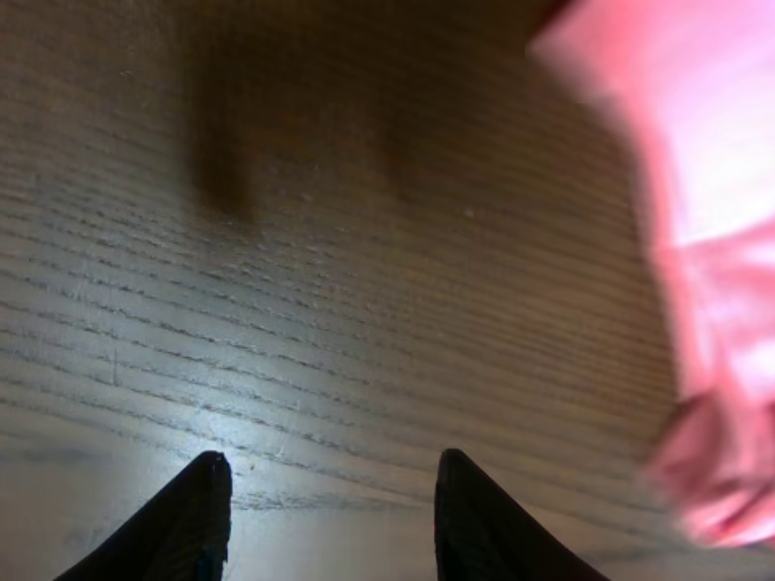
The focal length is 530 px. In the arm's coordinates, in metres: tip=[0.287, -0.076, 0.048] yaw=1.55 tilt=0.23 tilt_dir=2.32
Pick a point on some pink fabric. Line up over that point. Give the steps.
Pink fabric: pixel (703, 73)
Where the gripper would land: (285, 345)
Gap right in the picture ≈ 0.116 m
Gap up in the picture ≈ 0.076 m
Picture right, in the arm's axes = (cos(yaw), sin(yaw)) = (cos(1.55), sin(1.55)) = (0.021, 1.000)
Picture up, in the arm's axes = (-sin(yaw), cos(yaw)) = (-1.000, 0.021)
Move = gap right × picture right + gap up × picture up = 0.116 × (0.021, 1.000) + 0.076 × (-1.000, 0.021) = (-0.074, 0.118) m
Target = tip + move = (0.287, -0.076) + (-0.074, 0.118) = (0.213, 0.042) m
Length of the move = √((-0.074)² + 0.118²) = 0.139 m
Lined up to begin with (within 0.02 m)? 0.139 ≥ 0.02, so no
